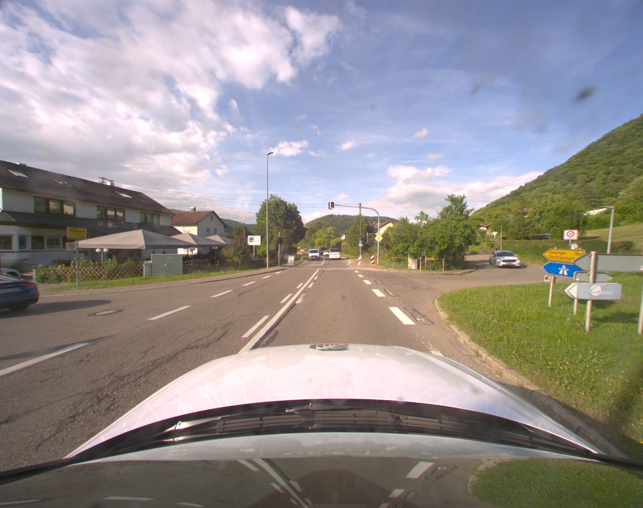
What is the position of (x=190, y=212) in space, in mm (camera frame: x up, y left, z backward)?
(7861, 26739, -47476)

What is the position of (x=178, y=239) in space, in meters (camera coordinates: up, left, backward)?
(1.14, 13.44, -21.99)

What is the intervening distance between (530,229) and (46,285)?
48.9 meters

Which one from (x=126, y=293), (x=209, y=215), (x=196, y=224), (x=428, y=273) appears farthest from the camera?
(x=209, y=215)

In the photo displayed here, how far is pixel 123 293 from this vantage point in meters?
11.0

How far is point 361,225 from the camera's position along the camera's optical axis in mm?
46110

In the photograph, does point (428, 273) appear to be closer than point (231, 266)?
Yes

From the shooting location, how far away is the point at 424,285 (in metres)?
10.9

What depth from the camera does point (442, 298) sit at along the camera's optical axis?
7139 mm

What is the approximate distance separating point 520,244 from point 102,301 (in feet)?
136

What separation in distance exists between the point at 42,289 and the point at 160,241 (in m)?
12.7

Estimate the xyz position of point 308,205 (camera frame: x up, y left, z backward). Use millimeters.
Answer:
(8197, 2987, -41925)

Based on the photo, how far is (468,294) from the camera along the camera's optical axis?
751 cm

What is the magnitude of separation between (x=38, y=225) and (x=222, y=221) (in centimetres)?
3024

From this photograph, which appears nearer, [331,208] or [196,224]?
[331,208]

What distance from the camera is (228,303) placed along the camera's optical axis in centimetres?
757

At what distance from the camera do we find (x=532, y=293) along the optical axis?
8.76 meters

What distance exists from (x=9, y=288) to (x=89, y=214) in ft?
77.5

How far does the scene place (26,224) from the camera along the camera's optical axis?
19044 millimetres

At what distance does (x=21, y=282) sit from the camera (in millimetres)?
7135

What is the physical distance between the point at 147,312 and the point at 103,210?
91.0 feet

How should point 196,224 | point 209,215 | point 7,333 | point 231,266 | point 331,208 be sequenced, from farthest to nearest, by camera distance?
point 209,215 → point 196,224 → point 331,208 → point 231,266 → point 7,333

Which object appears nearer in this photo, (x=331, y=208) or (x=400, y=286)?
(x=400, y=286)
